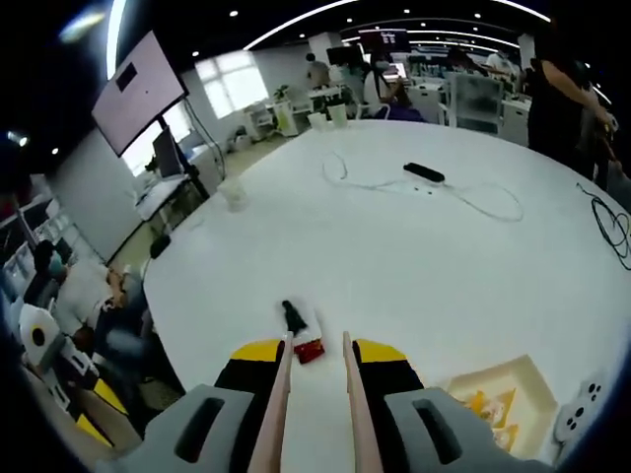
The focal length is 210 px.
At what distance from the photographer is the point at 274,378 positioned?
0.216 ft

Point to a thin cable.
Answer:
(463, 192)

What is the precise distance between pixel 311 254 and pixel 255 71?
565.9 centimetres

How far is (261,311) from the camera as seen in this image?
32.0 centimetres

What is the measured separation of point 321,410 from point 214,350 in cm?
20.1

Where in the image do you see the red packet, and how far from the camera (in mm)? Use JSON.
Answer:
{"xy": [310, 348], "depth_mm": 232}

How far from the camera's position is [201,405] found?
42mm

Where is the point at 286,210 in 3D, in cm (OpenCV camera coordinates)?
(-8.1, -8.3, 50.3)

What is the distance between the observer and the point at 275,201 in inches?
21.61

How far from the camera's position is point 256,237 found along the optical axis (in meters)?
0.459

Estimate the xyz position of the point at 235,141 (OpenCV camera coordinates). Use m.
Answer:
(-1.913, -2.328, 4.041)

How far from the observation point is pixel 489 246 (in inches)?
10.93

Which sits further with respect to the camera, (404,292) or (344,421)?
(404,292)

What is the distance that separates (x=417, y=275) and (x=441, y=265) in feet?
0.148

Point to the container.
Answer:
(518, 378)

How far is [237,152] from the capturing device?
412.8cm

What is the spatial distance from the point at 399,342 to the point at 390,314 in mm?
42

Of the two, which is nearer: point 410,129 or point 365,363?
point 365,363

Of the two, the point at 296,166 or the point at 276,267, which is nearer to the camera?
the point at 276,267

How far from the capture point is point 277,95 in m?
3.278
